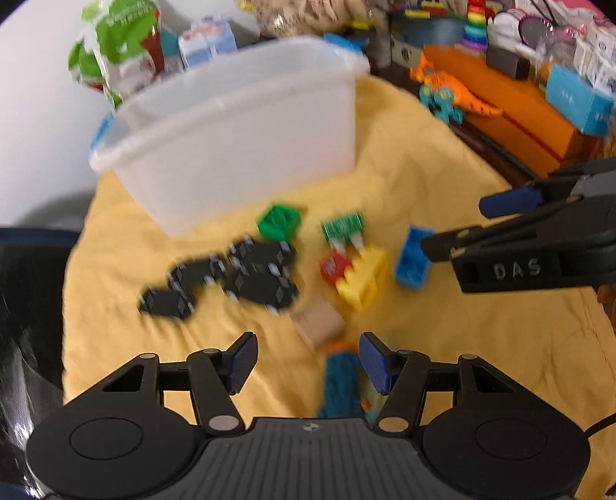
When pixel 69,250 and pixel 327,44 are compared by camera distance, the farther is pixel 69,250.
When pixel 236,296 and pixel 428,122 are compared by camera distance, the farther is pixel 428,122.
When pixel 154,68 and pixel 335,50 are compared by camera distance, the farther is pixel 154,68.
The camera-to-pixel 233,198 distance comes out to 11.3 inches.
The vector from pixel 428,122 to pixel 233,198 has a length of 10.7 inches.
